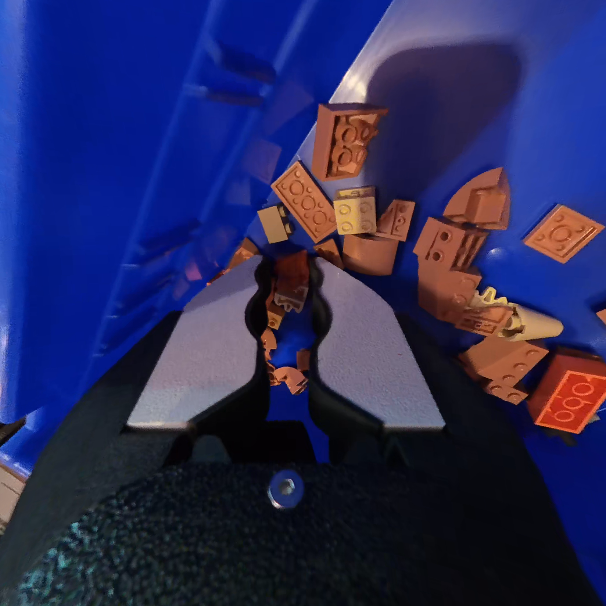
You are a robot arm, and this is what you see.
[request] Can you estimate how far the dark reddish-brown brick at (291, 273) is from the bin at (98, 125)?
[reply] about 10.2 cm
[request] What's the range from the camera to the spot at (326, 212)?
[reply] about 12.7 cm
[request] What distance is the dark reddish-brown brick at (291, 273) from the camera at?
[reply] about 13.9 cm
